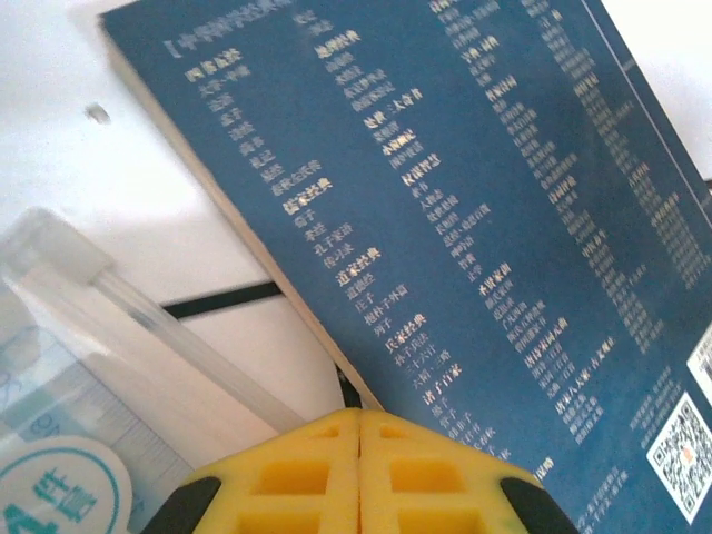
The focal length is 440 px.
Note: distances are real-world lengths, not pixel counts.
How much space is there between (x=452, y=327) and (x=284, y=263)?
0.125ft

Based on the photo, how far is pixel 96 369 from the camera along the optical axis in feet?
0.27

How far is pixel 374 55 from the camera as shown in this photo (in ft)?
0.31

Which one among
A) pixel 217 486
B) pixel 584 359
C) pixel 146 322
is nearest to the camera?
pixel 217 486

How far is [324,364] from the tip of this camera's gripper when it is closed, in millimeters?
16

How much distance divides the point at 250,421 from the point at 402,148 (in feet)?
0.21

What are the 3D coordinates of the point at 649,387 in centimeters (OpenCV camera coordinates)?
(7.7, 3.1, 11.4)

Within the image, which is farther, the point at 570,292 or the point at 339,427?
the point at 570,292

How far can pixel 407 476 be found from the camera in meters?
0.07

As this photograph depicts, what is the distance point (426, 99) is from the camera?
0.321 feet

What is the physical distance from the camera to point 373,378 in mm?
86

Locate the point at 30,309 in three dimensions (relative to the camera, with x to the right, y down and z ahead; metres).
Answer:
(-0.058, 0.007, 0.078)

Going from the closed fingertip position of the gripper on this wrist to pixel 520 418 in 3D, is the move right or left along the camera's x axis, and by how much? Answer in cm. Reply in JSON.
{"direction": "right", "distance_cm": 3.6}

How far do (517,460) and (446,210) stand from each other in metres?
0.06

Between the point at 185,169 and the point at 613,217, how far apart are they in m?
0.11

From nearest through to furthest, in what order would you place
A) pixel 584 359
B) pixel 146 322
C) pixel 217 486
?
pixel 217 486 < pixel 146 322 < pixel 584 359

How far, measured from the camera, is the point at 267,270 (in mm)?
94

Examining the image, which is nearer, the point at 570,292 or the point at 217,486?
the point at 217,486

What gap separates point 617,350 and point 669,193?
0.05 m

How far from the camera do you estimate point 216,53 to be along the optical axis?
82 millimetres

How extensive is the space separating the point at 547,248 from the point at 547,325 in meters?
0.02

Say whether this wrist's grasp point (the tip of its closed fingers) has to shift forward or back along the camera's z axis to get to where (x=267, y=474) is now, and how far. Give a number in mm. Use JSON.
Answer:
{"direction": "back", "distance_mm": 23}

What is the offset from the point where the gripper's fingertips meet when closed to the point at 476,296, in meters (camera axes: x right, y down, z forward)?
(0.026, -0.028, 0.003)

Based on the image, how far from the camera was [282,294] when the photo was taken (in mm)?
95

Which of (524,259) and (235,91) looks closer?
(235,91)

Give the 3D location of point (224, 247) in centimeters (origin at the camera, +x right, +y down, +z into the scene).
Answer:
(-2.7, -0.5, 9.2)

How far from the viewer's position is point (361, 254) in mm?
87
